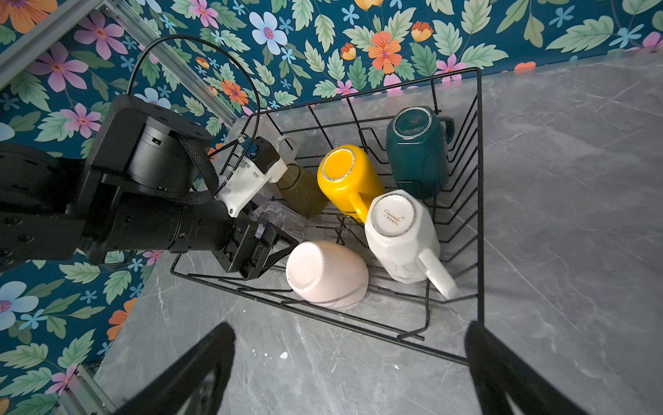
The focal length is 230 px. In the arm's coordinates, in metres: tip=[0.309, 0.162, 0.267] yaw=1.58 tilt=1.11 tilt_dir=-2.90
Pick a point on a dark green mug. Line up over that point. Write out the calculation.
Dark green mug: pixel (418, 137)
Spot straight below the gripper: (430, 359)
Error right in the image ~ 0.045 m (measured parallel to the ground, though from here the point appears left of the landing spot)
Error up in the image ~ 0.197 m
Image right, in the arm's axes = (cos(yaw), sin(yaw)) = (cos(1.58), sin(1.58)) = (-0.009, 1.000)
Image up, in the arm's axes = (-sin(yaw), cos(yaw)) = (-1.000, -0.009)
Move = error right * image right + error up * image up = 0.045 * (-0.009, 1.000) + 0.197 * (-1.000, -0.009) = (-0.197, 0.043) m
Goal = tip + move = (0.309, 0.162) + (-0.197, 0.043) = (0.112, 0.205) m
Length of the move = sqrt((-0.197)**2 + 0.043**2) = 0.202 m
Lined up before the move (within 0.02 m)? 0.202 >= 0.02, so no
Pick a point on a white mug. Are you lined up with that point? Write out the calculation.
White mug: pixel (325, 270)
Spot straight below the gripper: (430, 359)
Error right in the image ~ -0.079 m
Error up in the image ~ 0.075 m
Image right, in the arm's axes = (cos(yaw), sin(yaw)) = (cos(1.58), sin(1.58)) = (-0.009, 1.000)
Image up, in the arm's axes = (-sin(yaw), cos(yaw)) = (-1.000, -0.009)
Move = error right * image right + error up * image up = -0.079 * (-0.009, 1.000) + 0.075 * (-1.000, -0.009) = (-0.074, -0.080) m
Goal = tip + move = (0.309, 0.162) + (-0.074, -0.080) = (0.235, 0.082) m
Length of the move = sqrt((-0.074)**2 + (-0.080)**2) = 0.109 m
Lined up (within 0.02 m)? 0.109 >= 0.02, so no
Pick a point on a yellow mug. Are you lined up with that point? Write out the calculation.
Yellow mug: pixel (348, 180)
Spot straight below the gripper: (430, 359)
Error right in the image ~ -0.048 m
Error up in the image ~ 0.179 m
Image right, in the arm's axes = (cos(yaw), sin(yaw)) = (cos(1.58), sin(1.58)) = (-0.009, 1.000)
Image up, in the arm's axes = (-sin(yaw), cos(yaw)) = (-1.000, -0.009)
Move = error right * image right + error up * image up = -0.048 * (-0.009, 1.000) + 0.179 * (-1.000, -0.009) = (-0.179, -0.050) m
Goal = tip + move = (0.309, 0.162) + (-0.179, -0.050) = (0.130, 0.112) m
Length of the move = sqrt((-0.179)**2 + (-0.050)**2) = 0.186 m
Lined up (within 0.02 m)? 0.186 >= 0.02, so no
